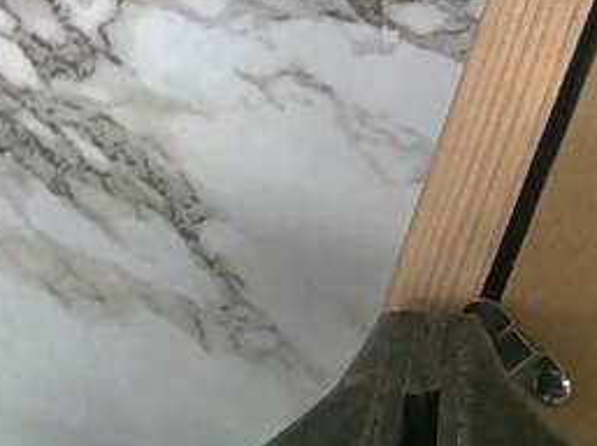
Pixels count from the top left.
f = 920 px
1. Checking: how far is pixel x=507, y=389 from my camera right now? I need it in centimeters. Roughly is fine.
10 centimeters
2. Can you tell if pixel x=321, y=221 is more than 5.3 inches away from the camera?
Yes
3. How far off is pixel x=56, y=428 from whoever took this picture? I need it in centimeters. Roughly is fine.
22 centimeters
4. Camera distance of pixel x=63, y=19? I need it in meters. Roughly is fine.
0.19 meters
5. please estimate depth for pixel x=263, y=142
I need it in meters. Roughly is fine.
0.18 meters
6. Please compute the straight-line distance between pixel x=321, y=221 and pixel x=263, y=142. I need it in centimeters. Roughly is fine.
2 centimeters
